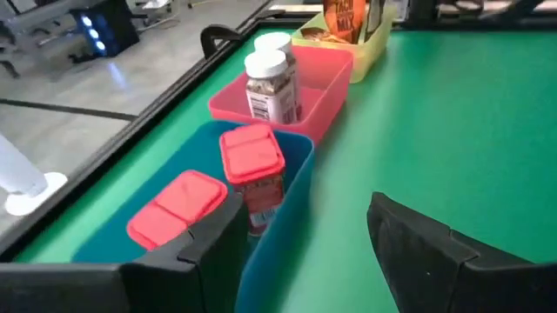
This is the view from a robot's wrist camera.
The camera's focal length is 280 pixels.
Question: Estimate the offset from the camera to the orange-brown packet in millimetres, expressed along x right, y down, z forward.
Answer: (119, -298, 569)

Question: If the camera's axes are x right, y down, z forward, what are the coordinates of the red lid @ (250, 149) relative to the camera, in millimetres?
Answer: (-27, -9, 248)

